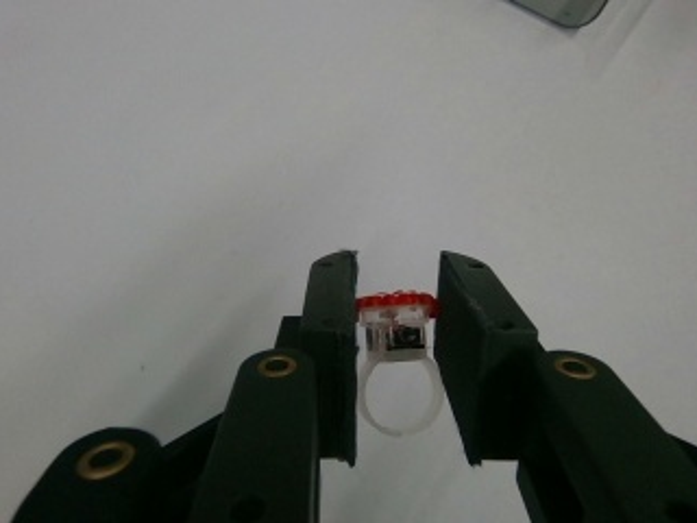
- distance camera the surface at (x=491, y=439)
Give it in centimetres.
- It's roughly 7.9 cm from the lens.
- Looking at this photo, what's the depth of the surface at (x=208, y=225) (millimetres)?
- Close to 189 mm.
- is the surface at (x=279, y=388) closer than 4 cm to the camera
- nope
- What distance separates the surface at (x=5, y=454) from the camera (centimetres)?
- Depth: 15.0 cm.
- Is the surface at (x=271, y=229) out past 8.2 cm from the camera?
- yep
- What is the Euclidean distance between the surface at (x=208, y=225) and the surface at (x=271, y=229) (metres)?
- Around 0.025 m.
